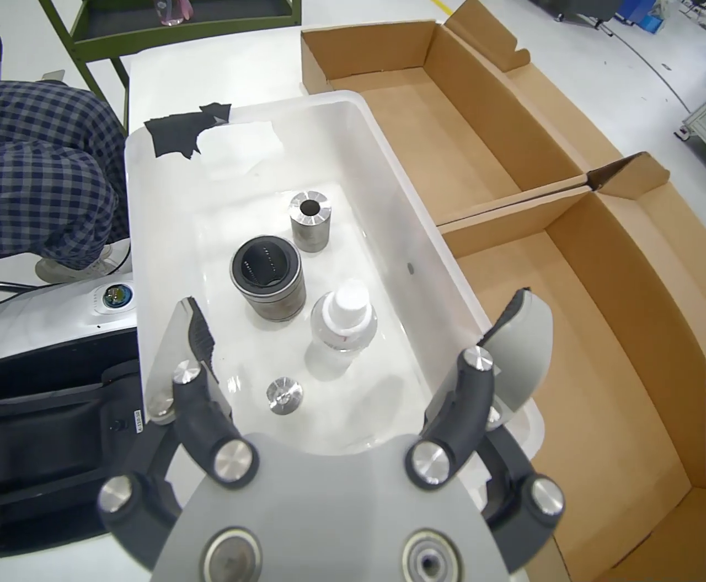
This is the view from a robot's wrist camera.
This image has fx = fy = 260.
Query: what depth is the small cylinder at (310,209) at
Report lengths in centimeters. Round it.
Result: 24 cm
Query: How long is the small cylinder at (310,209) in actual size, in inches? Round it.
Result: 2 in
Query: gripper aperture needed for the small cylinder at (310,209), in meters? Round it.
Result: 0.03 m
